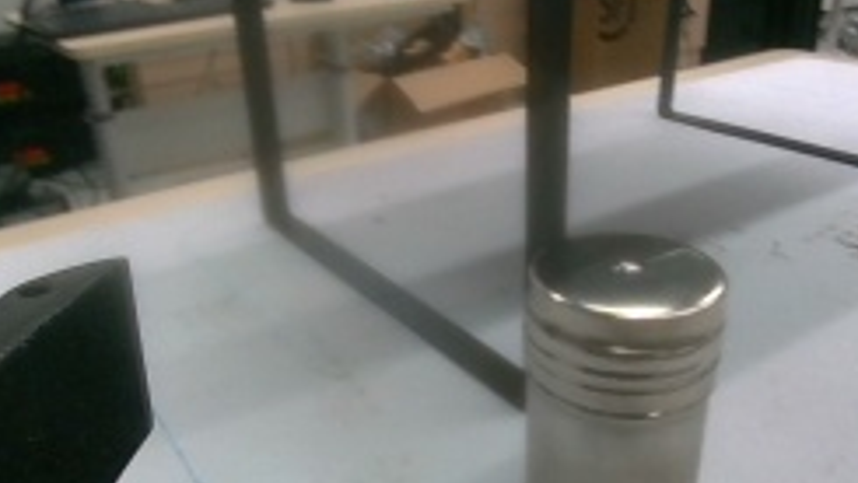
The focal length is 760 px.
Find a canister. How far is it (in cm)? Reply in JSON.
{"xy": [621, 418], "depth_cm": 15.1}
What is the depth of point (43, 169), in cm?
251.3
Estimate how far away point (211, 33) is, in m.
1.25
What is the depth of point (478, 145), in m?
0.50
